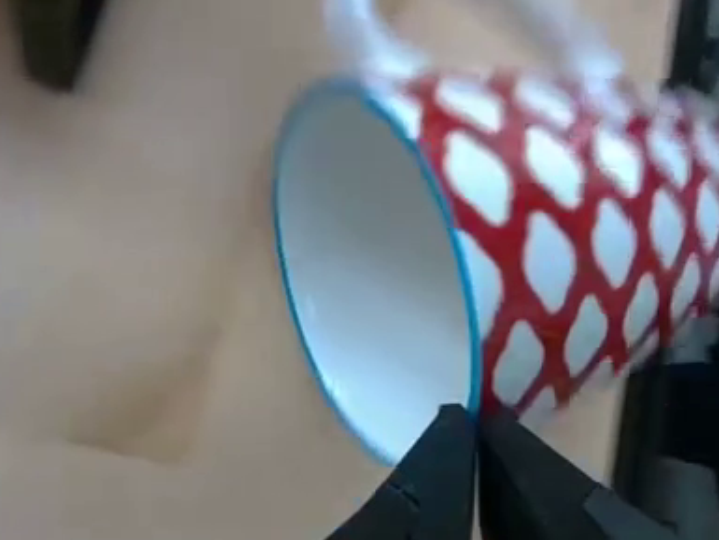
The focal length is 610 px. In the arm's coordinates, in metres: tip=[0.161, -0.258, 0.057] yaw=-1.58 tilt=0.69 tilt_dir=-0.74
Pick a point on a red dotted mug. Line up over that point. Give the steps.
Red dotted mug: pixel (518, 206)
Where the gripper would land: (369, 431)
Gap right in the picture ≈ 0.001 m
Gap up in the picture ≈ 0.040 m
Picture right, in the arm's axes = (cos(yaw), sin(yaw)) = (cos(-1.58), sin(-1.58)) = (-0.009, -1.000)
Picture up, in the arm's axes = (-sin(yaw), cos(yaw)) = (1.000, -0.009)
Move = gap right × picture right + gap up × picture up = 0.001 × (-0.009, -1.000) + 0.040 × (1.000, -0.009) = (0.040, -0.001) m
Goal = tip + move = (0.161, -0.258) + (0.040, -0.001) = (0.201, -0.259) m
Distance to move = √(0.040² + (-0.001)²) = 0.040 m
Lined up before moving (within 0.02 m)? 0.040 ≥ 0.02, so no
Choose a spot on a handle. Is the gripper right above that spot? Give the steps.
Handle: pixel (368, 43)
Where the gripper would land: (369, 431)
Gap right in the picture ≈ 0.005 m
Gap up in the picture ≈ 0.118 m
Picture right, in the arm's axes = (cos(yaw), sin(yaw)) = (cos(-1.58), sin(-1.58)) = (-0.009, -1.000)
Picture up, in the arm's axes = (-sin(yaw), cos(yaw)) = (1.000, -0.009)
Move = gap right × picture right + gap up × picture up = 0.005 × (-0.009, -1.000) + 0.118 × (1.000, -0.009) = (0.118, -0.006) m
Goal = tip + move = (0.161, -0.258) + (0.118, -0.006) = (0.279, -0.264) m
Distance to move = √(0.118² + (-0.006)²) = 0.118 m
Lined up (within 0.02 m)? 0.118 ≥ 0.02, so no
